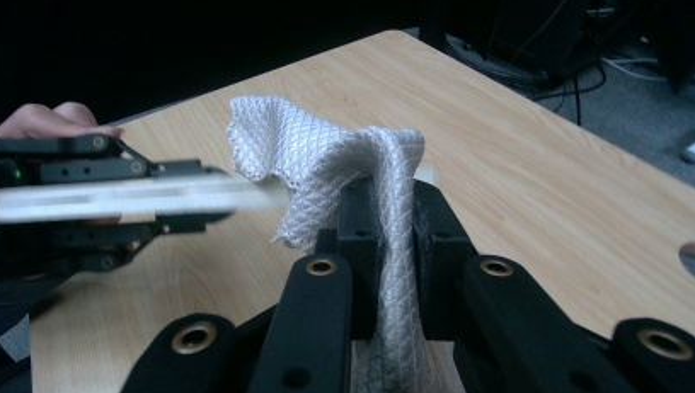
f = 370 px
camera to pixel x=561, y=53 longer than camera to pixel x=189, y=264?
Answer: Yep.
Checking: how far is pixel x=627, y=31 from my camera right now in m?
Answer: 1.56
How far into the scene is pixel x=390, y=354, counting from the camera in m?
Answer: 0.08
